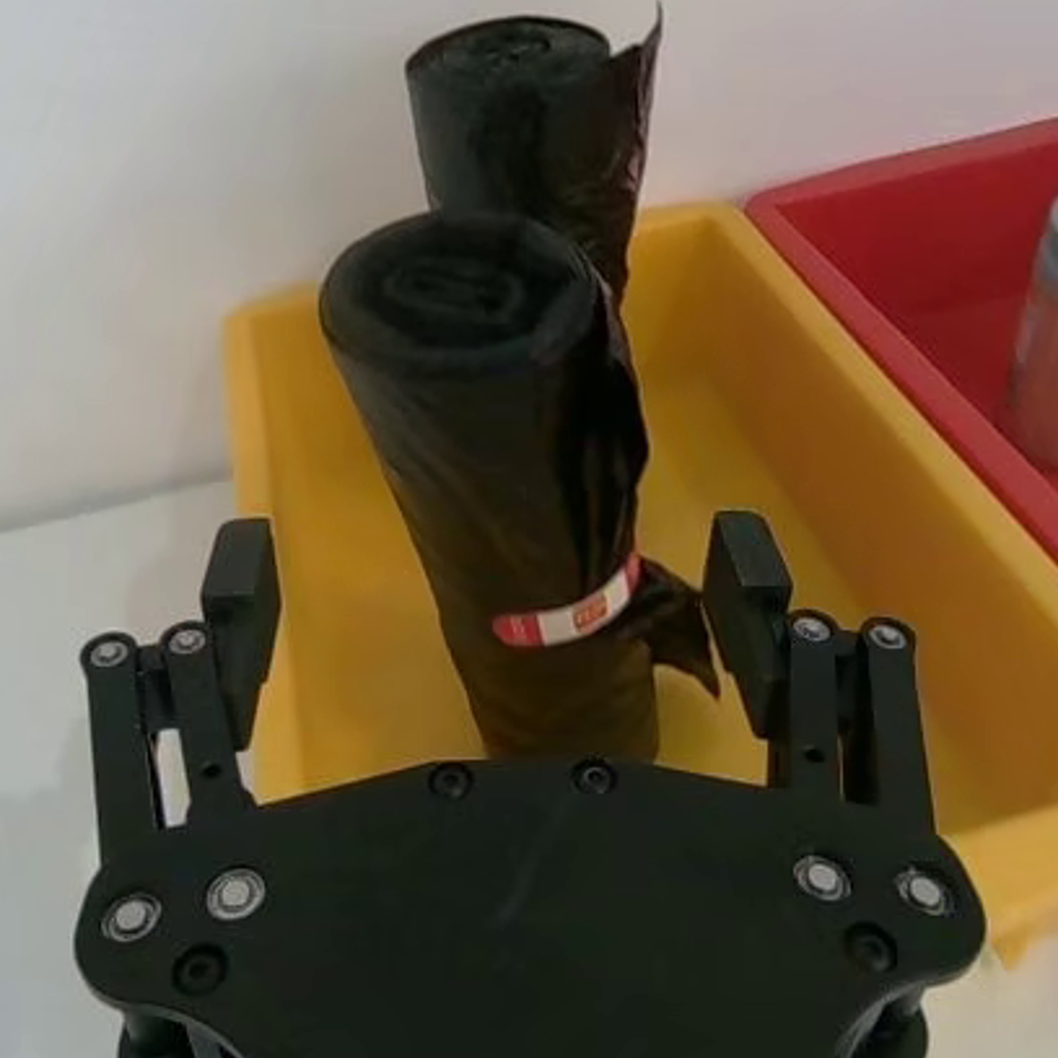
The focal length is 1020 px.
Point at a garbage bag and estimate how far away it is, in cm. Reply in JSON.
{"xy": [530, 117], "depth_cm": 22.8}
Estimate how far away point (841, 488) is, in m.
0.32
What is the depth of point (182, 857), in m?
0.11
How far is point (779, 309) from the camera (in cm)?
33.5
